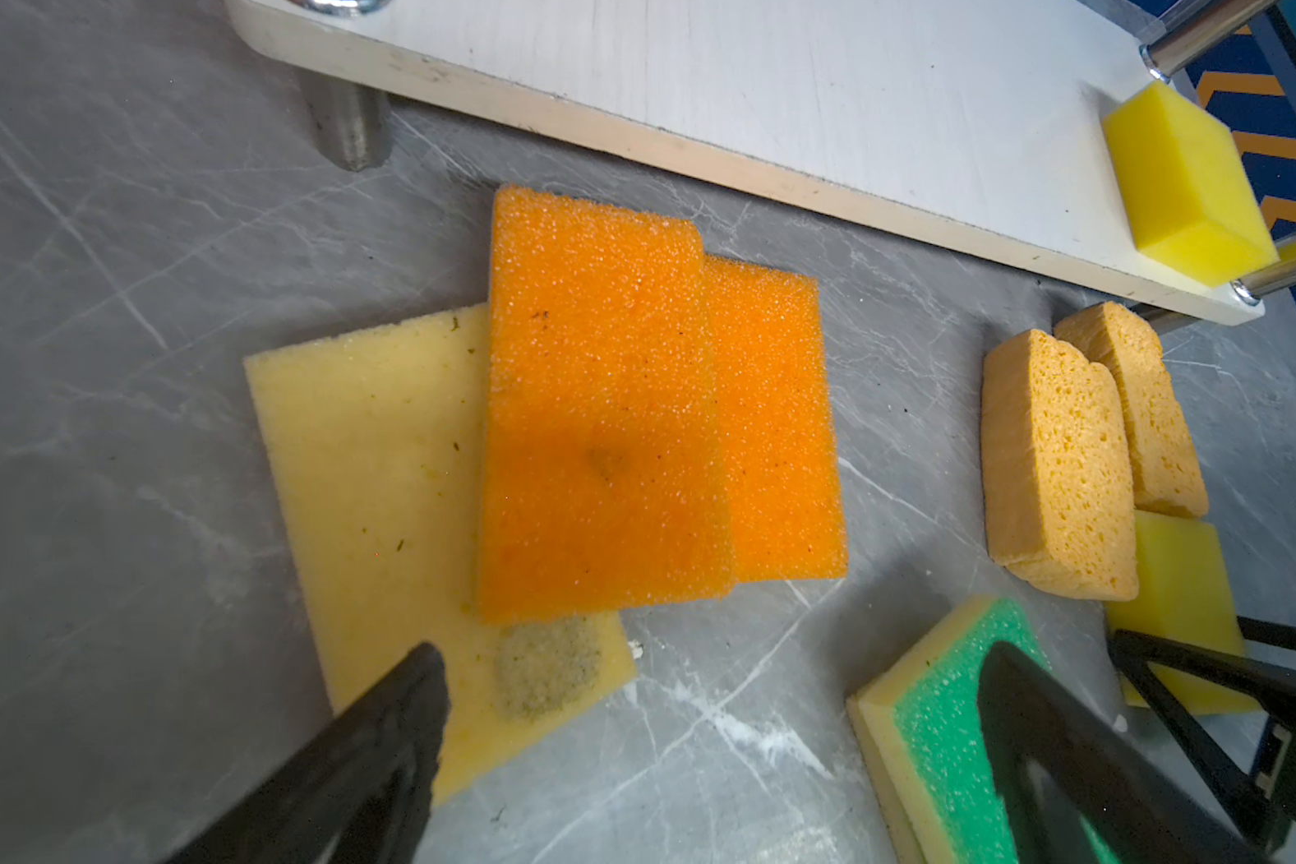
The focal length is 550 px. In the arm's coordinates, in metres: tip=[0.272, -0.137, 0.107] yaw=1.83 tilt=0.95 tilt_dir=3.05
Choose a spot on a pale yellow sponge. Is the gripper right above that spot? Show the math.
Pale yellow sponge: at (1192, 211)
Spot straight below the gripper: (593, 656)
Gap right in the picture ≈ 0.260 m
Gap up in the picture ≈ 0.177 m
Picture right, in the arm's axes = (cos(yaw), sin(yaw)) = (cos(1.83), sin(1.83)) = (-0.256, 0.967)
Picture up, in the arm's axes = (-sin(yaw), cos(yaw)) = (-0.967, -0.256)
Move = gap right · picture right + gap up · picture up = 0.260 · (-0.256, 0.967) + 0.177 · (-0.967, -0.256) = (-0.238, 0.206) m
New position = tip + move = (0.272, -0.137) + (-0.238, 0.206) = (0.034, 0.069) m
Length of the move = √((-0.238)² + 0.206²) = 0.315 m
Lined up (within 0.02 m)? 0.315 ≥ 0.02, so no
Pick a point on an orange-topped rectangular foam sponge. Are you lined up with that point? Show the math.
Orange-topped rectangular foam sponge: at (606, 509)
Spot straight below the gripper: (593, 656)
Gap right in the picture ≈ -0.004 m
Gap up in the picture ≈ 0.034 m
Picture right, in the arm's axes = (cos(yaw), sin(yaw)) = (cos(1.83), sin(1.83)) = (-0.256, 0.967)
Picture up, in the arm's axes = (-sin(yaw), cos(yaw)) = (-0.967, -0.256)
Move = gap right · picture right + gap up · picture up = -0.004 · (-0.256, 0.967) + 0.034 · (-0.967, -0.256) = (-0.032, -0.013) m
New position = tip + move = (0.272, -0.137) + (-0.032, -0.013) = (0.240, -0.150) m
Length of the move = √((-0.032)² + (-0.013)²) = 0.035 m
Lined up (within 0.02 m)? 0.035 ≥ 0.02, so no
